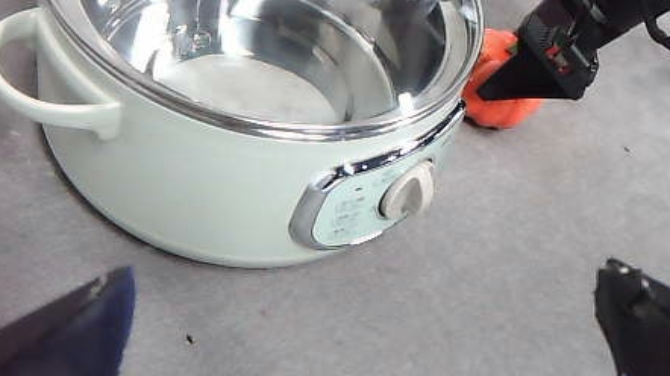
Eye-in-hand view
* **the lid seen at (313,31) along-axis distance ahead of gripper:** 37.8 cm
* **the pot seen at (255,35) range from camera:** 50.3 cm
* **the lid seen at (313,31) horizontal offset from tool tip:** left 4.0 cm
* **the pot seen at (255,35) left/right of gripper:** left
